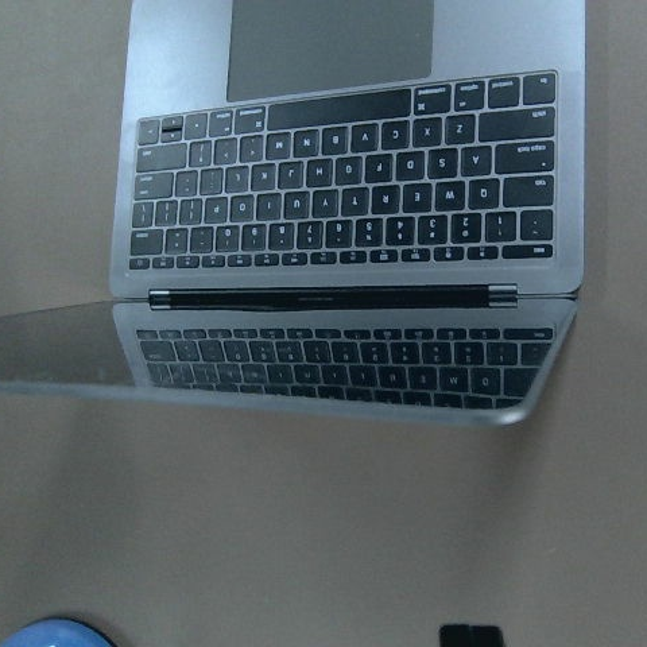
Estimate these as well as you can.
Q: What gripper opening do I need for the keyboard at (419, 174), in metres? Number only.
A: 0.101
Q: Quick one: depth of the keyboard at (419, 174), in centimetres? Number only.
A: 35.0
